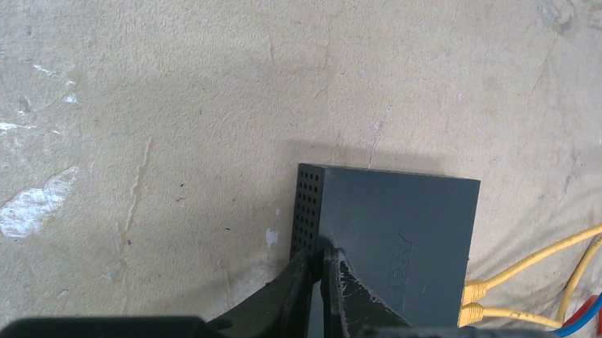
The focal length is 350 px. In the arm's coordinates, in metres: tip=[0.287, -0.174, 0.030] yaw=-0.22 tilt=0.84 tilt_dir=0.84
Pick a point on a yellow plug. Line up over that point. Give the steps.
Yellow plug: pixel (476, 286)
Where the gripper would land: (299, 241)
Gap right in the image ≈ 0.125 m
Gap up in the image ≈ -0.046 m
Image right, in the arm's axes = (cos(yaw), sin(yaw)) = (cos(-0.22), sin(-0.22)) = (0.976, -0.218)
Image up, in the arm's axes = (-sin(yaw), cos(yaw)) = (0.218, 0.976)
Move = gap right * image right + gap up * image up = 0.125 * (0.976, -0.218) + (-0.046) * (0.218, 0.976) = (0.112, -0.072) m
Goal = tip + move = (0.287, -0.174) + (0.112, -0.072) = (0.399, -0.246) m
Length of the move = sqrt(0.112^2 + (-0.072)^2) = 0.133 m
Lined up already (within 0.02 m)? 0.133 >= 0.02, so no
